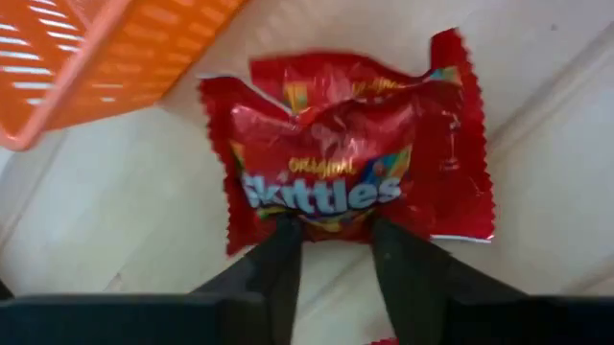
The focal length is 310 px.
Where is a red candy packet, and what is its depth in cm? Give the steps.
Pixel: (348, 140)
Edge pixels: (226, 172), (483, 133)
Span in pixels = sqrt((483 - 226)**2 + (172 - 133)**2) = 260 px
True span ~ 8.0 cm
Distance = focal length * true span / span in pixels = 310 * 8.0 / 260 = 9.5 cm
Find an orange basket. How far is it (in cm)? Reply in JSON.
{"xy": [97, 54], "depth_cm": 8.0}
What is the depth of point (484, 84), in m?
0.11
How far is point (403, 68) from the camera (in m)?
0.11
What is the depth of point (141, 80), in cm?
10.9
